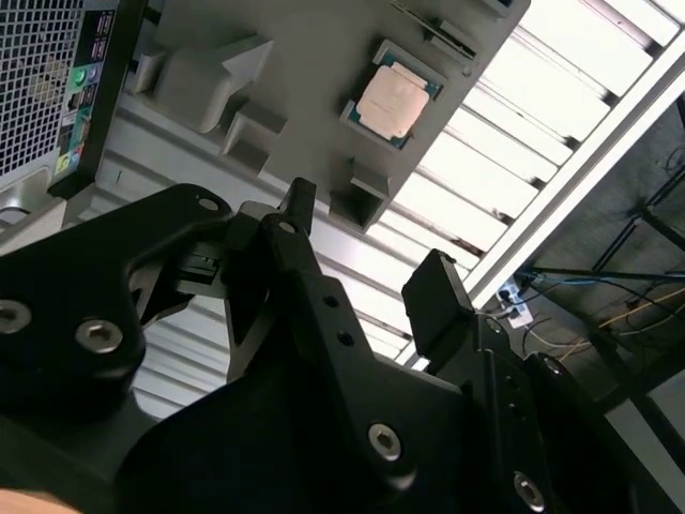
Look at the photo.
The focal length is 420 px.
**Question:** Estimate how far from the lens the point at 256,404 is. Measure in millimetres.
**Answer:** 68

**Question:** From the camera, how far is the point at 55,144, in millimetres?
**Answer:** 292

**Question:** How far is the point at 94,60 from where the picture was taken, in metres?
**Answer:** 0.288

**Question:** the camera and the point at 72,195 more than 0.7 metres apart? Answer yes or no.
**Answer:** no

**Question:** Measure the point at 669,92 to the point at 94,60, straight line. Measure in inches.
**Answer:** 16.4

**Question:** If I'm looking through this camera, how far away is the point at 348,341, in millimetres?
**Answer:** 80

